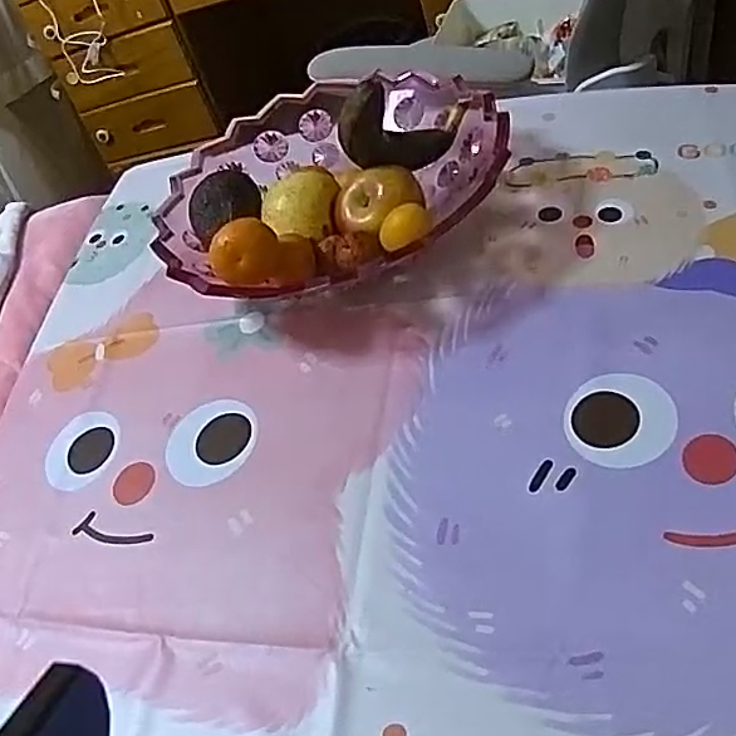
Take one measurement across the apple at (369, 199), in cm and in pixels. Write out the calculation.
Actual size ~ 6.3 cm
Endpoints: (336, 221), (411, 173)
Size in pixels = sqrt((411 - 336)**2 + (221 - 173)**2) = 89 px
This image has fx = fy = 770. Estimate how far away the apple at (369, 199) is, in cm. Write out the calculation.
Distance = focal length * actual size / size in pixels = 770 * 6.3 / 89 = 54.5 cm
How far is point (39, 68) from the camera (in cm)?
146.9
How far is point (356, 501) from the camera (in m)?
0.451
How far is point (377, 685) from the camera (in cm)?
38.4
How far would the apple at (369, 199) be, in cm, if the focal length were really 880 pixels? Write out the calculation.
Distance = focal length * actual size / size in pixels = 880 * 6.3 / 89 = 62.3 cm
